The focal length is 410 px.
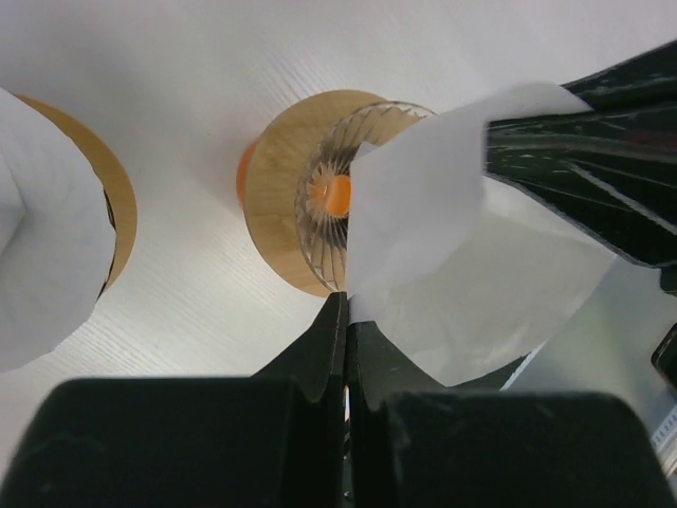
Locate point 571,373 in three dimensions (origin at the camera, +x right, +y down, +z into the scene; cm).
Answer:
(31.4, 16.3, 56.5)

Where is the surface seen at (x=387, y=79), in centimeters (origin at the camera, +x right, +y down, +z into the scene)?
(4.0, -16.1, 37.9)

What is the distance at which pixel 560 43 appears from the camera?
0.445m

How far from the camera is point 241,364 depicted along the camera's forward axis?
383 mm

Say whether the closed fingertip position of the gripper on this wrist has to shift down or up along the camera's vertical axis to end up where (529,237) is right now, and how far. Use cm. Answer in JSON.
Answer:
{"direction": "up", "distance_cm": 2.6}

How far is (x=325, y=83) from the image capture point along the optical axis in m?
0.357

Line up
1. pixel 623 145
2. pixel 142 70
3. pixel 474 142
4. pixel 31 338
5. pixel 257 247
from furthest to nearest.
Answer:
pixel 142 70 > pixel 257 247 > pixel 31 338 > pixel 474 142 > pixel 623 145

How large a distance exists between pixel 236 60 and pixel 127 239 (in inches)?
6.99

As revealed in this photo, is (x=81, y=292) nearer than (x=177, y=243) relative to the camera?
Yes

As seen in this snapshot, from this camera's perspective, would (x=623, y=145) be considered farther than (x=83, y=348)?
No

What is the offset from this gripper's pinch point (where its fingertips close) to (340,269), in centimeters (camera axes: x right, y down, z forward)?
(-0.3, -1.1, 9.0)

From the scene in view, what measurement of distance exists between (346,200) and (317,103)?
2.22 inches

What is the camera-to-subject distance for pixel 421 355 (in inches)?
6.20

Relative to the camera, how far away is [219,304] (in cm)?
36.3

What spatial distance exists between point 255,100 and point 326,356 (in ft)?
0.977

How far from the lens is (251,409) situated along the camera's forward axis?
0.032m

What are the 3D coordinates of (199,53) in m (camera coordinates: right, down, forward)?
(-0.111, -0.155, 0.316)

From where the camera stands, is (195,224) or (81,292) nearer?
(81,292)

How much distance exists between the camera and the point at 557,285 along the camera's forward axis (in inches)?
6.47

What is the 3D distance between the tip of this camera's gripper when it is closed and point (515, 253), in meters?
0.070

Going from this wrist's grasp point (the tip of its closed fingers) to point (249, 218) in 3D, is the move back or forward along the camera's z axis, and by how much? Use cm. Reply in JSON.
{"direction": "forward", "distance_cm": 7.0}

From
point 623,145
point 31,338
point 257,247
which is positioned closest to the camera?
point 623,145

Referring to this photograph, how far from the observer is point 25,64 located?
277mm

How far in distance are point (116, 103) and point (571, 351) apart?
0.591 meters

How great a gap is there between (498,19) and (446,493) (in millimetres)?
480

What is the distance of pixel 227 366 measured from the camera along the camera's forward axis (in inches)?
14.89

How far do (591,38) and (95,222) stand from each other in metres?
0.533
